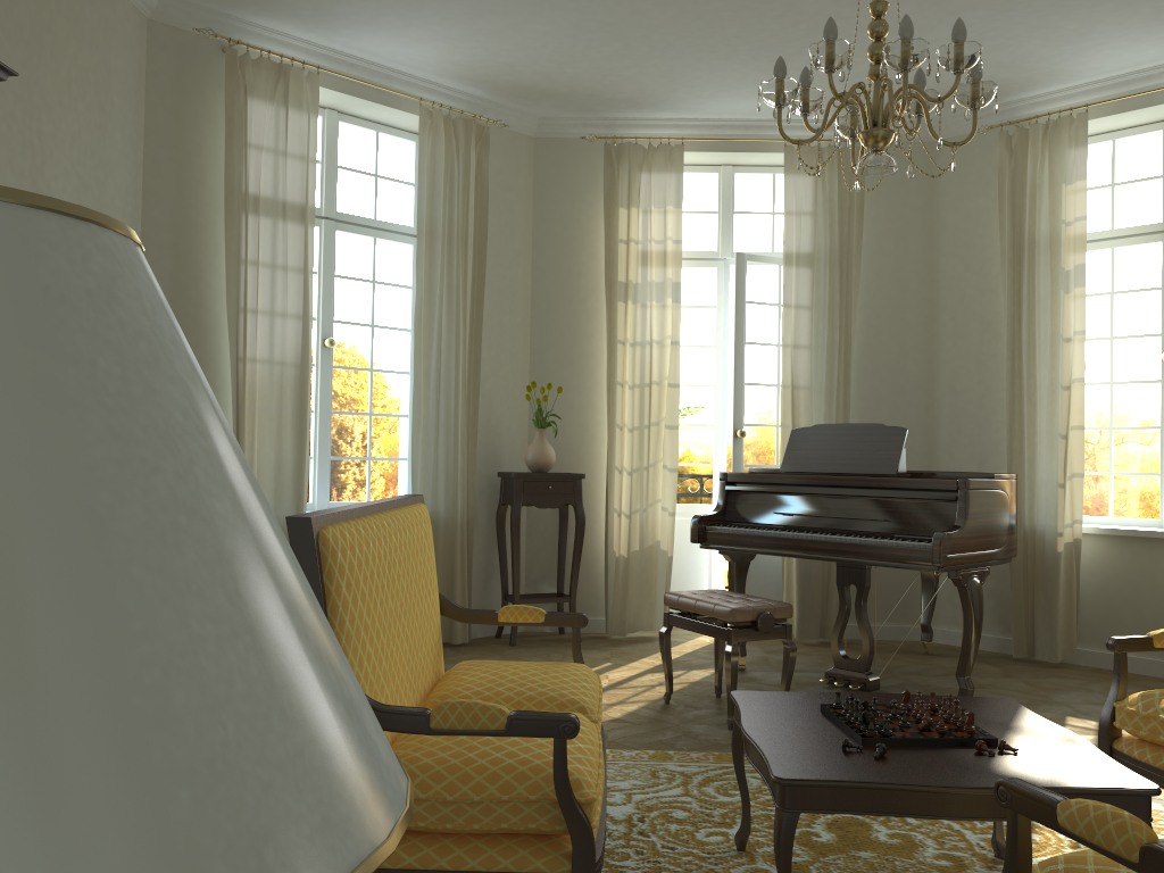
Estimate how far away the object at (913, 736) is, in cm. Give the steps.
Edges: (820, 712), (997, 743)
True span ≈ 49.7 cm
Span in the image = √((997 - 820)² + (743 - 712)²) = 180 px
Focal length ≈ 1010 px
Distance from the camera = focal length · true span / span in the image = 1010 · 49.7 / 180 = 278.9 cm
